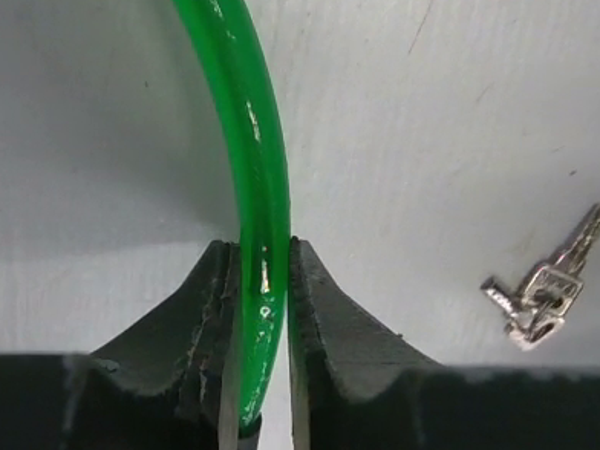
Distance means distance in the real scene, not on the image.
direct distance point (17,158)–point (52,3) ... 4 centimeters
straight-line distance point (559,95) to point (164,253) ... 12 centimeters
larger camera distance point (164,253) or point (17,158) ... point (164,253)
3D distance between point (156,86) and point (262,153) ... 3 centimeters
depth to point (132,146) ... 14 centimeters
point (559,95)/point (262,153) farther from lens ... point (559,95)
